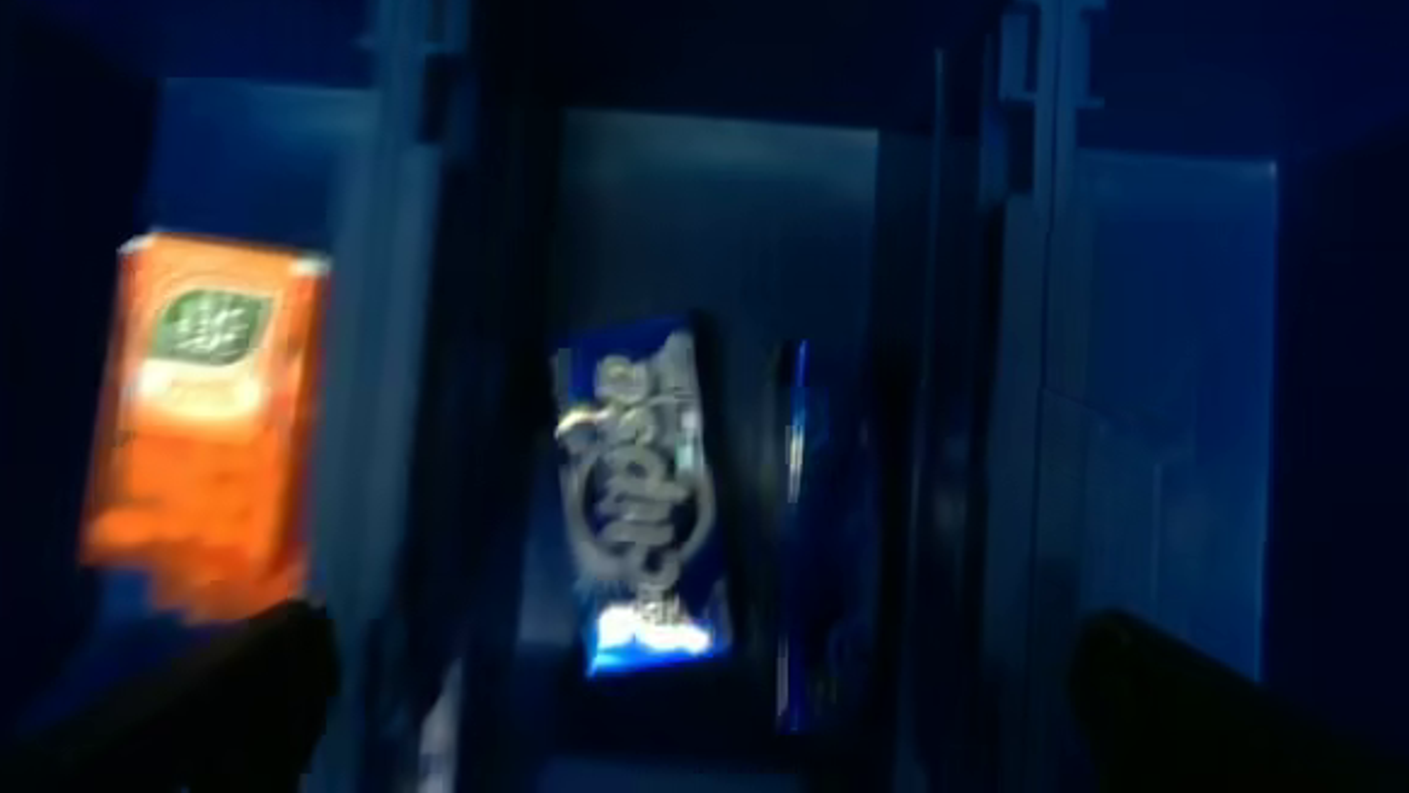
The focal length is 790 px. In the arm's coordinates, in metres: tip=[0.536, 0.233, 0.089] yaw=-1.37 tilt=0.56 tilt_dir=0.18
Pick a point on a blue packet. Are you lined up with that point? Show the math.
Blue packet: at (641, 513)
Spot straight below the gripper: (707, 529)
Offset right in the picture ≈ -0.015 m
Offset up in the picture ≈ 0.003 m
Picture right, in the arm's axes = (cos(yaw), sin(yaw)) = (cos(-1.37), sin(-1.37)) = (0.199, -0.980)
Picture up, in the arm's axes = (-sin(yaw), cos(yaw)) = (0.980, 0.199)
Move = offset right × picture right + offset up × picture up = -0.015 × (0.199, -0.980) + 0.003 × (0.980, 0.199) = (0.000, 0.015) m
New position = tip + move = (0.536, 0.233) + (0.000, 0.015) = (0.536, 0.248) m
Distance to move = √(0.000² + 0.015²) = 0.015 m
Lined up (within 0.02 m)? 0.015 < 0.02, so yes
